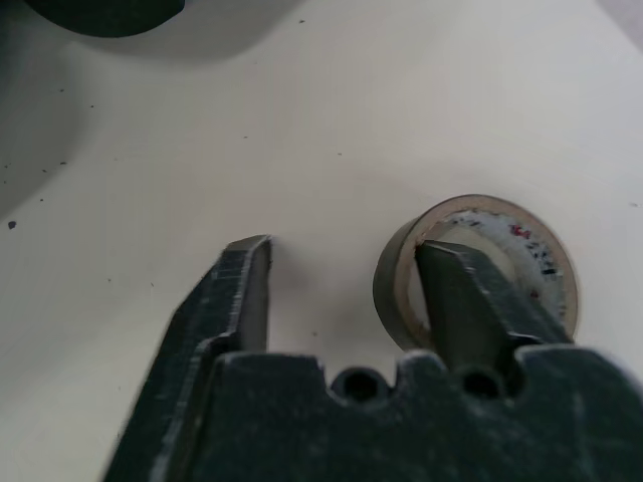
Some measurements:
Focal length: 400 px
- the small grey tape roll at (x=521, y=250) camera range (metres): 0.11
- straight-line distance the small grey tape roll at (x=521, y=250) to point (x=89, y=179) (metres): 0.12
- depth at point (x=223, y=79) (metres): 0.12
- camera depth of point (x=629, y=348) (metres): 0.12
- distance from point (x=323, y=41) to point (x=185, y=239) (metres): 0.08
